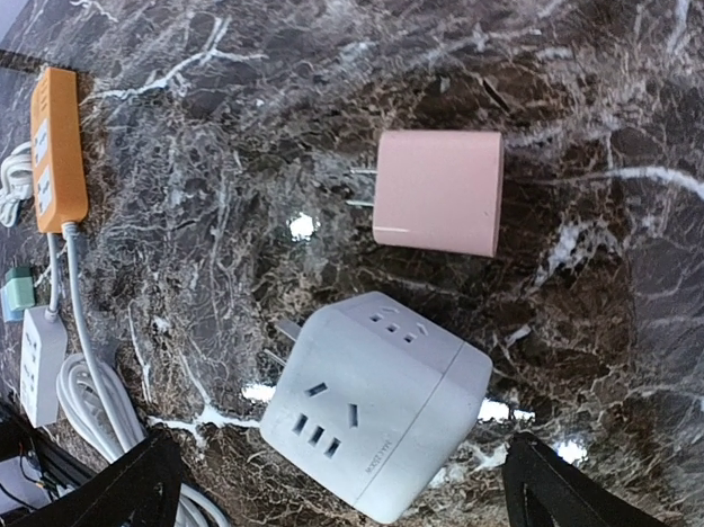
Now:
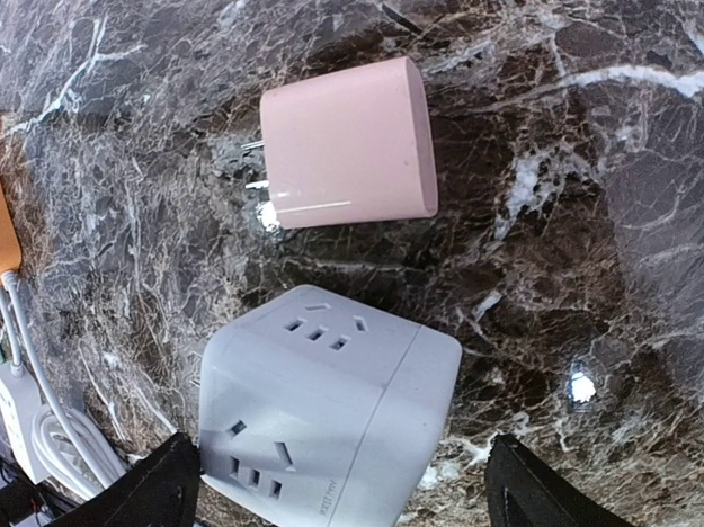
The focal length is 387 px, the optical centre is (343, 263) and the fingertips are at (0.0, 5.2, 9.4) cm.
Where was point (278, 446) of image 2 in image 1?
[351, 407]
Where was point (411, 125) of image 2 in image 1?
[495, 186]
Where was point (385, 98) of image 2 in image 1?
[481, 161]
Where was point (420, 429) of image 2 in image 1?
[466, 407]
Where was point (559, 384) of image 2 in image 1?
[562, 411]
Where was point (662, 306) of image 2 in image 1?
[655, 363]
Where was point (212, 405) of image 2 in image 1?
[300, 369]
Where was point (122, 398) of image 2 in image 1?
[161, 361]
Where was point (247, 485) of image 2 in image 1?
[305, 442]
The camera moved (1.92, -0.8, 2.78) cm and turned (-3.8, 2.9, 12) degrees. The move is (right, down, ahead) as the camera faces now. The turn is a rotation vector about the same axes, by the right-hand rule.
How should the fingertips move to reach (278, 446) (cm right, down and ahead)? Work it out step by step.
Match in image 1: (351, 407)
Lens distortion: too large to triangulate
Estimated depth ≈ 8.1 cm
Right of the camera ≈ -1.5 cm
Down from the camera ≈ 4.2 cm
Offset = (right, down, depth) − fingertips = (-1.5, 4.2, 8.1) − (0.0, 5.2, 9.4) = (-1.5, -1.0, -1.3) cm
Between the fingers? maybe
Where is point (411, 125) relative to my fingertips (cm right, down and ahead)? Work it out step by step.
Match in image 1: (495, 186)
Lens distortion: too large to triangulate
Estimated depth ≈ 8.6 cm
Right of the camera ≈ 1.6 cm
Down from the camera ≈ -3.2 cm
Offset = (right, down, depth) − fingertips = (1.6, -3.2, 8.6) − (0.0, 5.2, 9.4) = (1.6, -8.4, -0.8) cm
Between the fingers? no
